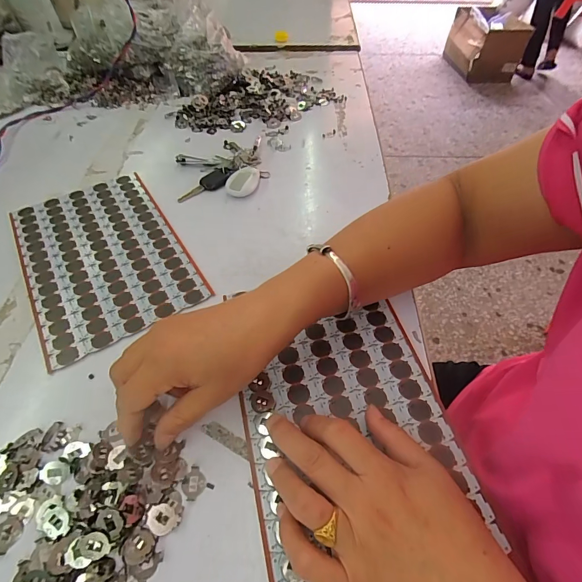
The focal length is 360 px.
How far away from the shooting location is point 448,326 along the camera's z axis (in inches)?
48.62

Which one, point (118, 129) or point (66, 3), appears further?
point (66, 3)

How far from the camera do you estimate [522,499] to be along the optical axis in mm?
242

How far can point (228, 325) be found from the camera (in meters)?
0.244

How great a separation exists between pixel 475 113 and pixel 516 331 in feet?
4.782

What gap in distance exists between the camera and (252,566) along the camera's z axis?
230mm

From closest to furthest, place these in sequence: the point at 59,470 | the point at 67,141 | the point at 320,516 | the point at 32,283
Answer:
the point at 320,516 → the point at 59,470 → the point at 32,283 → the point at 67,141

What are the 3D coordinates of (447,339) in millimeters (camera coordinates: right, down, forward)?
(523, 162, 1206)

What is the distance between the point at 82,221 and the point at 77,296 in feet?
0.395

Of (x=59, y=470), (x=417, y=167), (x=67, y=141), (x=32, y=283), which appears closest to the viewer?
(x=59, y=470)

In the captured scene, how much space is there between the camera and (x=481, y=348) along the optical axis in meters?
1.174

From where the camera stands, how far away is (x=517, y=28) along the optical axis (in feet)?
7.039

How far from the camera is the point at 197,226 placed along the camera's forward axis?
0.424 metres

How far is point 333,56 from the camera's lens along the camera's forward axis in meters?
0.760

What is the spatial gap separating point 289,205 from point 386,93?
2.207 meters

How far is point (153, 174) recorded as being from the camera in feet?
1.606

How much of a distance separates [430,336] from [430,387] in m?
0.984

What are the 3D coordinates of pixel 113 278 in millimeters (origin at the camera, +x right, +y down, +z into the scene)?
(-185, -13, 376)

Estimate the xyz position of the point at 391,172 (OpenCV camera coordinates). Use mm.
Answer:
(488, -579, 1758)

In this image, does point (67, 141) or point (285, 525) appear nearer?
point (285, 525)

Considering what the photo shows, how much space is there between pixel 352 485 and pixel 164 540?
0.129 m

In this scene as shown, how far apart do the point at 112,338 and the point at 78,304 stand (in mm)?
61

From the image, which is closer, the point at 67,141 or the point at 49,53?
the point at 67,141
